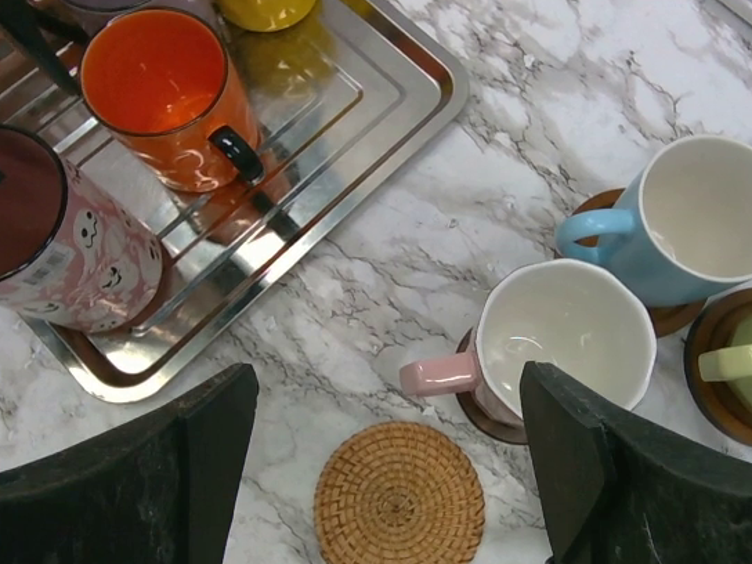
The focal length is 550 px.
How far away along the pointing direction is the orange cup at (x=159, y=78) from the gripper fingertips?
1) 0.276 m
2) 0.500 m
1

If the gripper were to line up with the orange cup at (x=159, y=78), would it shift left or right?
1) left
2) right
1

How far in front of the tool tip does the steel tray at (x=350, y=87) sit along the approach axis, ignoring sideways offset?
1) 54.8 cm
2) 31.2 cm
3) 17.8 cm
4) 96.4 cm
2

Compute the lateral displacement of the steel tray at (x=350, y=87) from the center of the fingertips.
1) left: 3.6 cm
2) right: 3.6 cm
1

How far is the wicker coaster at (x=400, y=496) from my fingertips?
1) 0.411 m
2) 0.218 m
2

